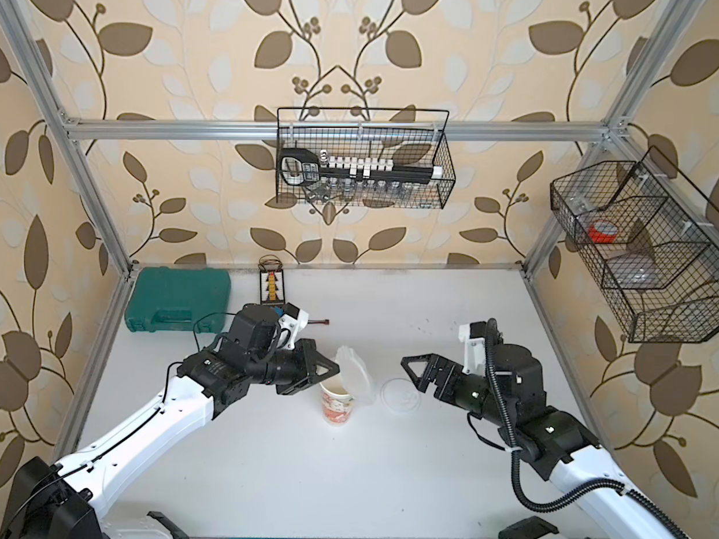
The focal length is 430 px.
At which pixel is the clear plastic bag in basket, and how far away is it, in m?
(630, 268), 0.806 m
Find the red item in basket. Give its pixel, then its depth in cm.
(598, 236), 83.2 cm
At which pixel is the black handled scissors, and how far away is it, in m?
(304, 156), 0.817 m
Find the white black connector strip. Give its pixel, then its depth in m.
(343, 164), 0.831 m
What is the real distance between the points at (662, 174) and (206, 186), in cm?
96.5
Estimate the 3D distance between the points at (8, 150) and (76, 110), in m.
0.200
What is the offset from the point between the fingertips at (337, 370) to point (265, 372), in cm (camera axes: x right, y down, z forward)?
-11.9, -1.2, -10.4
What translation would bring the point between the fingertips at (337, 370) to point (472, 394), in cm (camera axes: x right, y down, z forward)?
20.1, 2.4, -9.1
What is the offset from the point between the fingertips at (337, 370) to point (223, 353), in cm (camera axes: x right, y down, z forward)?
-17.7, -4.4, -13.3
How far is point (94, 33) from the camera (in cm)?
81.8
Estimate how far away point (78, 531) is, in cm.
39.5
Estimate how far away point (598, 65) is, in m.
0.849
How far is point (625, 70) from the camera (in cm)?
85.9
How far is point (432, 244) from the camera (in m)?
1.217
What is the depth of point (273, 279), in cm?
119.2
